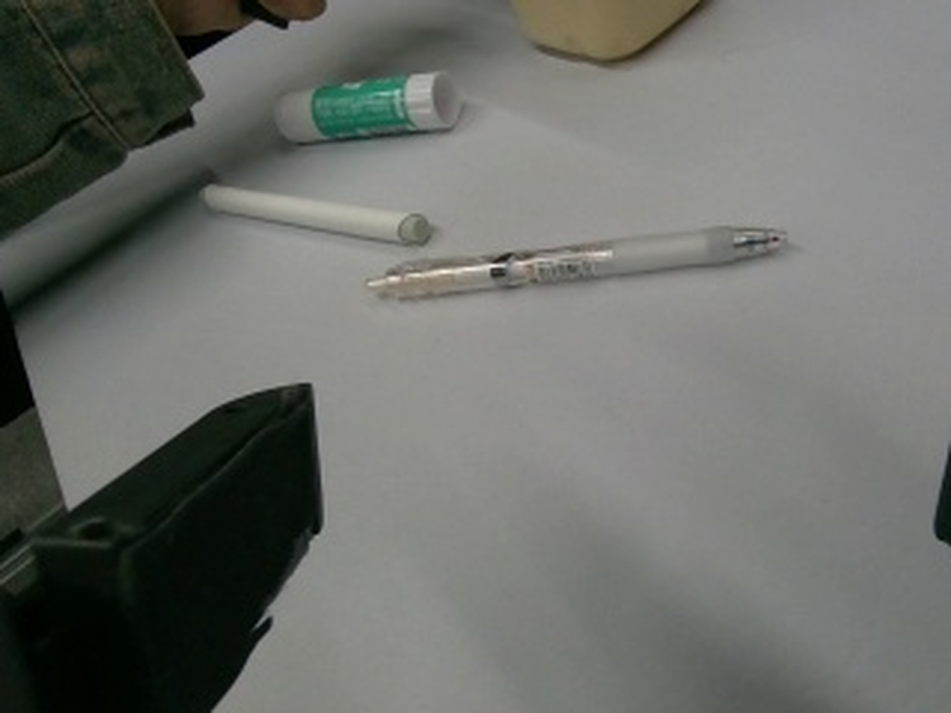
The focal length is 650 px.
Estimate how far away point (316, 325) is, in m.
0.25
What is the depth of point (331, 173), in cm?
31.3
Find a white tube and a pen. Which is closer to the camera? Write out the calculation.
White tube: pixel (369, 224), depth: about 26.0 cm
Pen: pixel (717, 245), depth: about 20.0 cm
Comparison: 20.0 < 26.0
Closer to the camera: pen
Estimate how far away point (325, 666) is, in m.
0.16
